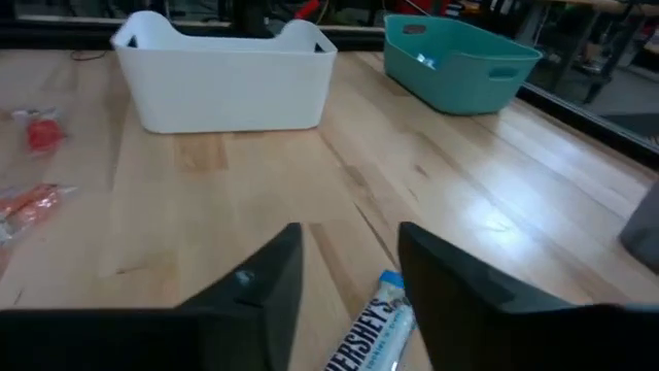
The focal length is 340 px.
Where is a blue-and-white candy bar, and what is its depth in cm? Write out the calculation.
Position in the image: (373, 329)
Edges: (356, 318), (405, 349)
Size in the image = √((405 − 356)² + (349 − 318)²) = 58 px
Actual size ≈ 3.0 cm
Depth = focal length × actual size / size in the image = 340 × 3.0 / 58 = 17.6 cm
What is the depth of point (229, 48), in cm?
40.1
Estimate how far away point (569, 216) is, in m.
0.29
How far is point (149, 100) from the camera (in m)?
0.29
